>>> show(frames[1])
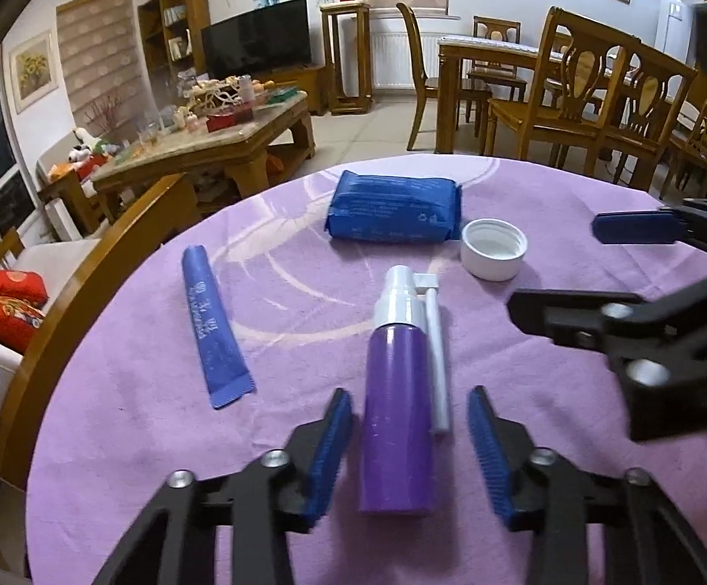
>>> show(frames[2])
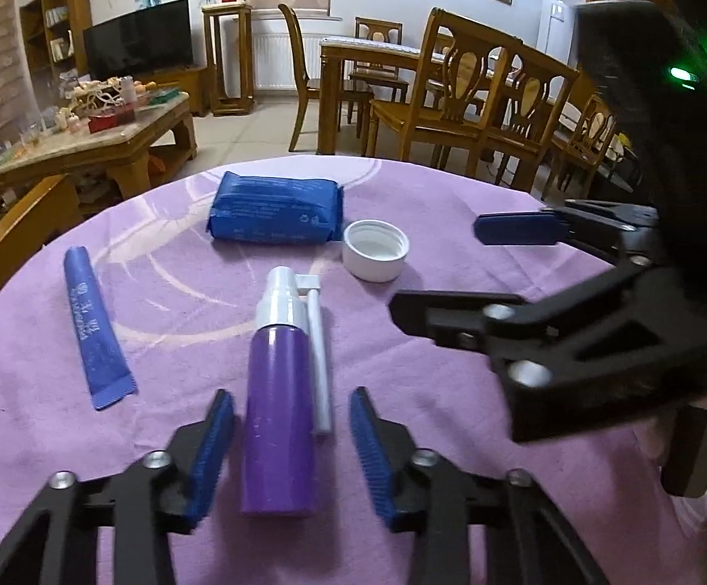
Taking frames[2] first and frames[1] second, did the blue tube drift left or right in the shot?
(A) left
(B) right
(B) right

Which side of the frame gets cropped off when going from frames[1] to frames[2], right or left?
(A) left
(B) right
(A) left

